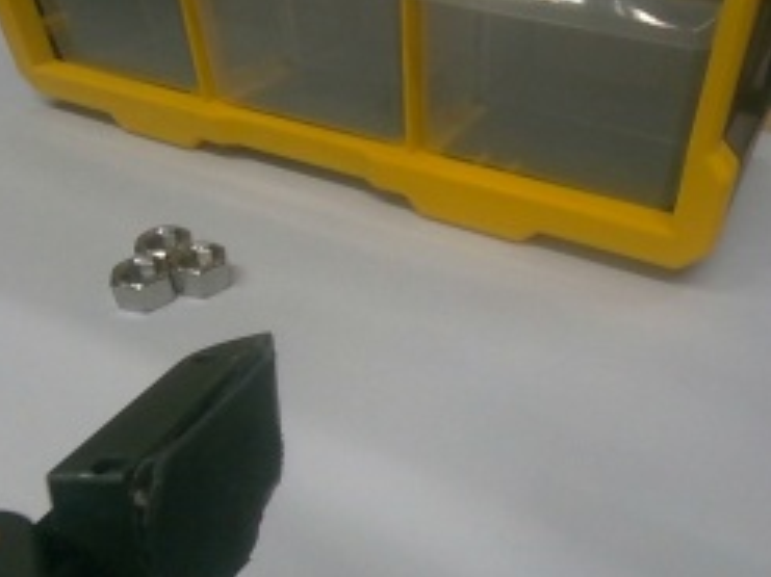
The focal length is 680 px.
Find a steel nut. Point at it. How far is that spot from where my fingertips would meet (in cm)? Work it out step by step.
Where the fingertips would meet: at (530, 378), depth ~ 11.2 cm
Steel nut: at (204, 272), depth ~ 25.7 cm
Ahead = object depth - fingertip depth = 25.7 - 11.2 = 14.5 cm
Right of the fingertips ~ -11.2 cm
Down from the fingertips ~ -3.2 cm
Distance = sqrt(ahead**2 + right**2 + down**2) = sqrt(14.5**2 + (-11.2)**2 + (-3.2)**2) = 18.6 cm
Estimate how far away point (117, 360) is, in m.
0.24
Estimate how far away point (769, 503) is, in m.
0.20
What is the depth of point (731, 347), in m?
0.25
